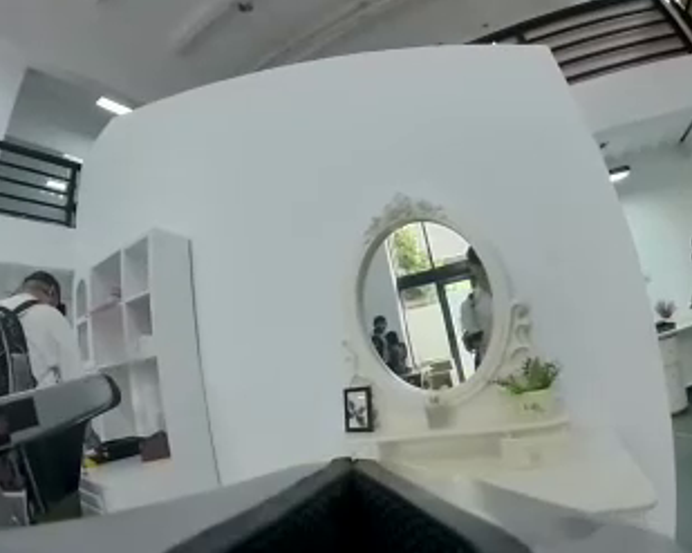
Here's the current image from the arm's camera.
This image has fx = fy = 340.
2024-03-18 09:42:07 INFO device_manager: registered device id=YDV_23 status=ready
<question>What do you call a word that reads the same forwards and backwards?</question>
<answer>A palindrome</answer>
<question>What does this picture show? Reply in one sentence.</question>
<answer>It shows a white dressing table with an ornate oval mirror against a white wall, with a shelf unit and a person wearing a backpack to the left.</answer>
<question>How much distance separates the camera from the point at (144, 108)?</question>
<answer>From the viewpoint of this photo, the point at (144, 108) is 8.0 ft away.</answer>
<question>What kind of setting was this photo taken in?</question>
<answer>A bright indoor room with white walls</answer>
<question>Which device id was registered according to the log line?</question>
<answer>YDV_23</answer>
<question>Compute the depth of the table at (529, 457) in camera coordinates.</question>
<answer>From where the picture was taken, the table at (529, 457) is about 2.3 ft away.</answer>
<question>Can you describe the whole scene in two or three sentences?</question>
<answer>A white vanity with an ornate oval mirror stands against a plain white wall, holding a potted green plant and a small dark picture frame. To the left are a white cubby shelf and a person in a white top with a dark backpack. The mirror reflects a dark-framed window or door and some people, and dark railings are visible higher up on both sides.</answer>
